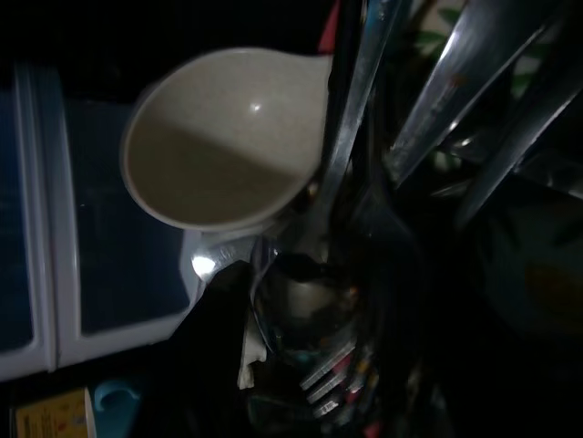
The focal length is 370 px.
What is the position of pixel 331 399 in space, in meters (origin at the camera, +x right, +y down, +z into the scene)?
(0.010, 0.048, 0.099)

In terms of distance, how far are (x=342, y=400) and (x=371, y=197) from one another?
0.053m

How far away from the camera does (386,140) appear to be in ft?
0.303

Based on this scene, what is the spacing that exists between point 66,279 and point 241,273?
206 mm

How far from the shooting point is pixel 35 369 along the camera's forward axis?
0.867 ft

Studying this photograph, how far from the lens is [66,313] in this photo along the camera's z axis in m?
0.256

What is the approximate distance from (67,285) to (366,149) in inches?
9.55

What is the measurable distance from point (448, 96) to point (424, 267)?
0.040 m

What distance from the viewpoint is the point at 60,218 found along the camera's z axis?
0.808 ft

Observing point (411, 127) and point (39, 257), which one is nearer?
point (411, 127)

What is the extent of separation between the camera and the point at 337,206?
0.099 m

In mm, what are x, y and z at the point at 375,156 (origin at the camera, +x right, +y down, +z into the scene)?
(20, -16, 93)

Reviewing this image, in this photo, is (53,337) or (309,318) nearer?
(309,318)

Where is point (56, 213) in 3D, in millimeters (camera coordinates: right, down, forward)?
(-158, -4, 244)

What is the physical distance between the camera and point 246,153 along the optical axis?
177mm

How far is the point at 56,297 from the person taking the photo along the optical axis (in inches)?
9.67

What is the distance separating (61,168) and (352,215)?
0.236 m

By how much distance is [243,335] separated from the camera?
0.085 meters

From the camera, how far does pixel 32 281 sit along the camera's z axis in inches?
8.83

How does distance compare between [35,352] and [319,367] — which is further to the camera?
[35,352]
